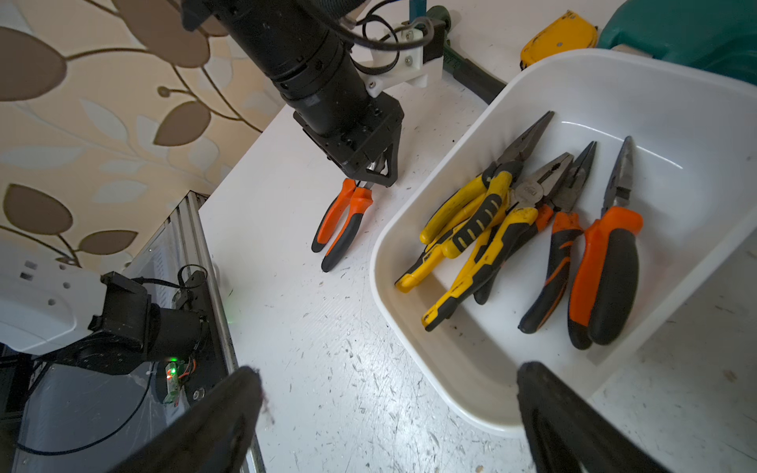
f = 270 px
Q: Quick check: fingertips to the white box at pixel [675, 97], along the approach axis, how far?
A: 12.8 cm in the pointing direction.
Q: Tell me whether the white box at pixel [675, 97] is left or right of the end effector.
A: Easy: right.
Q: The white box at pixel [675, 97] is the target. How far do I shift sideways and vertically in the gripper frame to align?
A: It's 18.8 cm to the right and 8.4 cm up in the gripper's frame.
